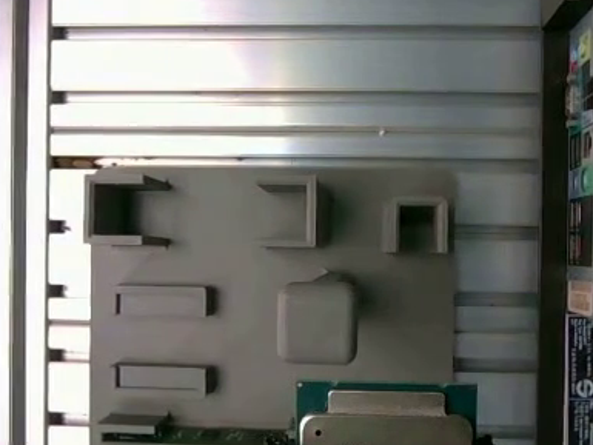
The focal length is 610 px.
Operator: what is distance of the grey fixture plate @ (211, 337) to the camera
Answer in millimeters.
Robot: ~366 millimeters
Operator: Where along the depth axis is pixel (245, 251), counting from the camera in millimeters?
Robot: ~366 millimeters
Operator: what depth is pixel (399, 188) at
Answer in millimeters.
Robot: ~358 millimeters
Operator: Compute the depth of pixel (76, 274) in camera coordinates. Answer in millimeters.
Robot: ~386 millimeters
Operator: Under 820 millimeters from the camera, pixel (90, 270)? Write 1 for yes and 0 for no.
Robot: 1
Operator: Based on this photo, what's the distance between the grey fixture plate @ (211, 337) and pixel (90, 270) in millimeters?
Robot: ~85 millimeters
